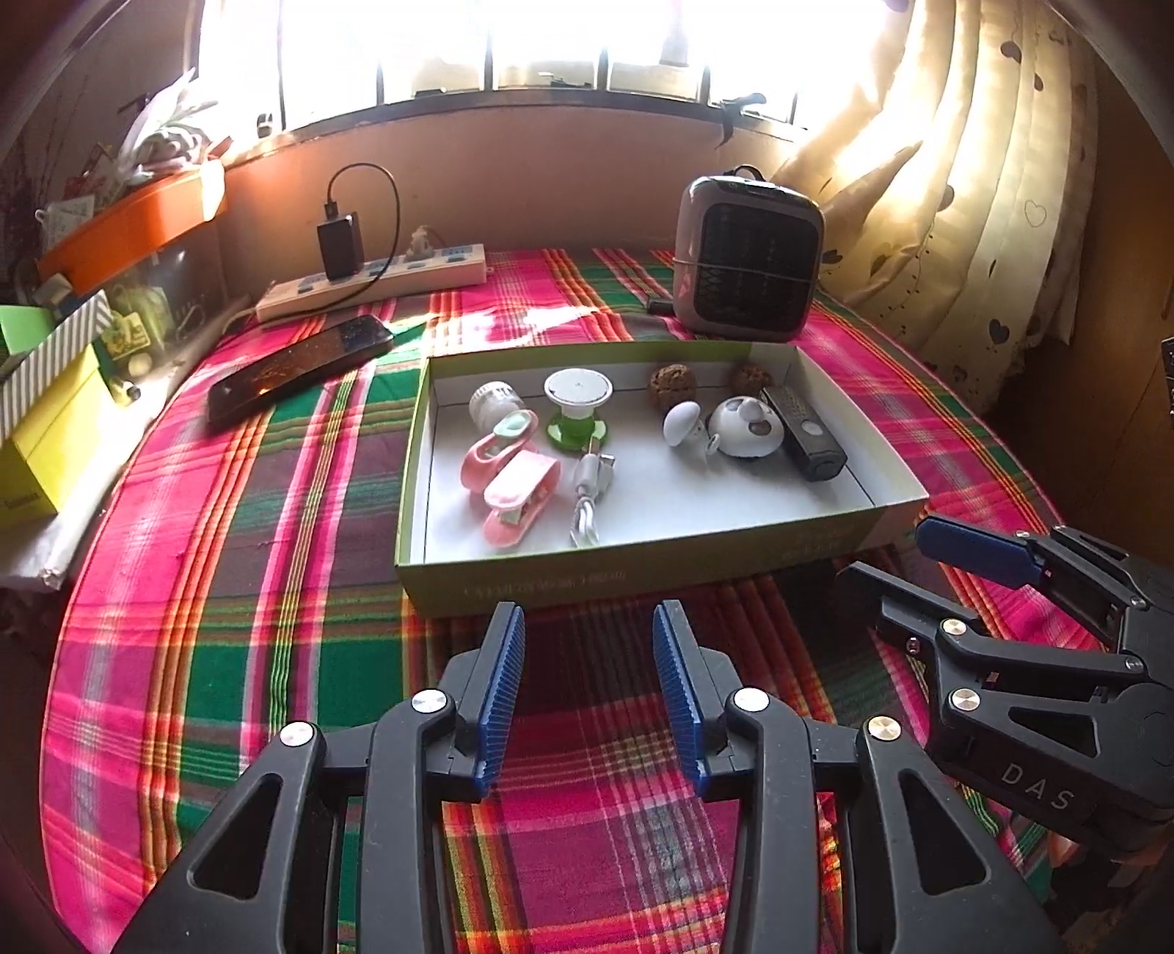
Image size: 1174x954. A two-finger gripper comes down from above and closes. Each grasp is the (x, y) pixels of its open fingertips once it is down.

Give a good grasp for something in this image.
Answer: [[654, 414], [704, 470]]

